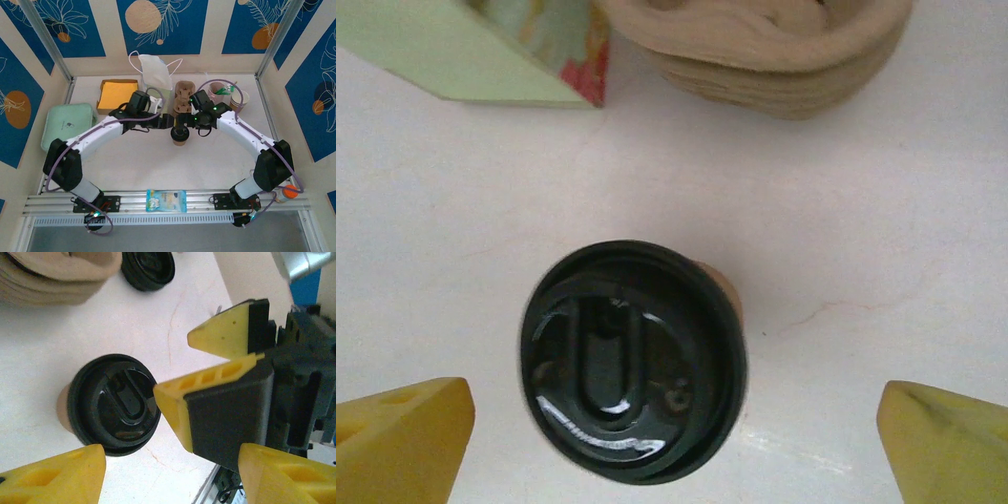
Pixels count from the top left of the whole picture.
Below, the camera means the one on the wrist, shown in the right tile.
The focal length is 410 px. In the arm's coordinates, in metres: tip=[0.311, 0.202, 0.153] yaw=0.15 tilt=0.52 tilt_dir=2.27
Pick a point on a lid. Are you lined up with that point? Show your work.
Lid: pixel (633, 361)
Going straight down, the gripper lands at: (709, 355)
Error right in the image ≈ -0.025 m
Error up in the image ≈ -0.002 m
Image right, in the arm's axes = (cos(yaw), sin(yaw)) = (cos(0.15), sin(0.15)) = (0.989, 0.149)
Image up, in the arm's axes = (-sin(yaw), cos(yaw)) = (-0.149, 0.989)
Move = error right · image right + error up · image up = -0.025 · (0.989, 0.149) + (-0.002) · (-0.149, 0.989) = (-0.024, -0.006) m
Goal = tip + move = (0.311, 0.202) + (-0.024, -0.006) = (0.287, 0.196) m
Distance to move = √((-0.024)² + (-0.006)²) = 0.025 m
Lined up (within 0.02 m)? 0.025 ≥ 0.02, so no
